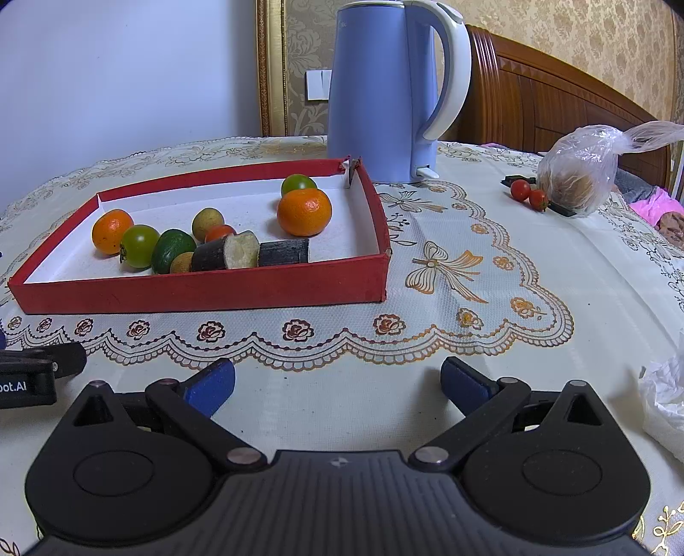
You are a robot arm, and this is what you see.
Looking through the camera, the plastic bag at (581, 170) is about 27.0 cm away.
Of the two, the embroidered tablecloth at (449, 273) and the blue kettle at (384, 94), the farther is the blue kettle.
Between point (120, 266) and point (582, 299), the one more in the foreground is point (582, 299).
